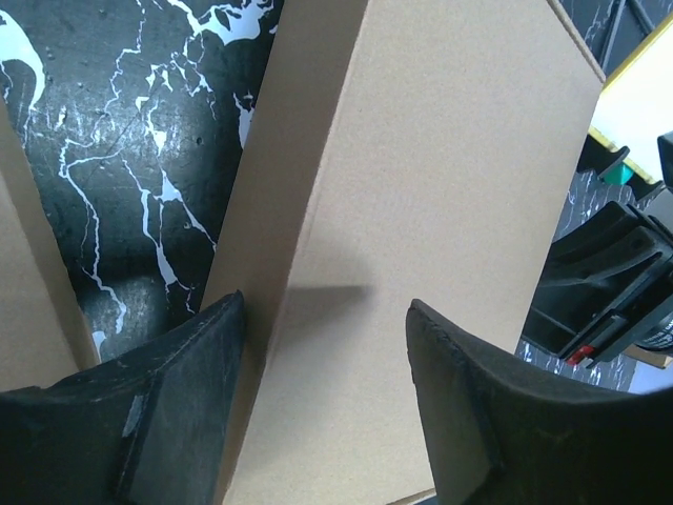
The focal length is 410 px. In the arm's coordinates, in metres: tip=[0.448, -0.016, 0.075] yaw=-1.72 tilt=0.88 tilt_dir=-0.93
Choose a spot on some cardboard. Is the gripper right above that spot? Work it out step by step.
Cardboard: at (419, 128)
Going straight down, the gripper lands at: (323, 307)
Gap right in the picture ≈ 0.042 m
Gap up in the picture ≈ 0.062 m
Picture right, in the arm's axes = (cos(yaw), sin(yaw)) = (cos(-1.72), sin(-1.72)) = (-0.149, -0.989)
Picture up, in the arm's axes = (-sin(yaw), cos(yaw)) = (0.989, -0.149)
Move = gap right × picture right + gap up × picture up = 0.042 × (-0.149, -0.989) + 0.062 × (0.989, -0.149) = (0.055, -0.051) m
Target = tip + move = (0.448, -0.016) + (0.055, -0.051) = (0.503, -0.067) m
Distance to move = √(0.055² + (-0.051)²) = 0.075 m
Lined up (within 0.02 m)? 0.075 ≥ 0.02, so no
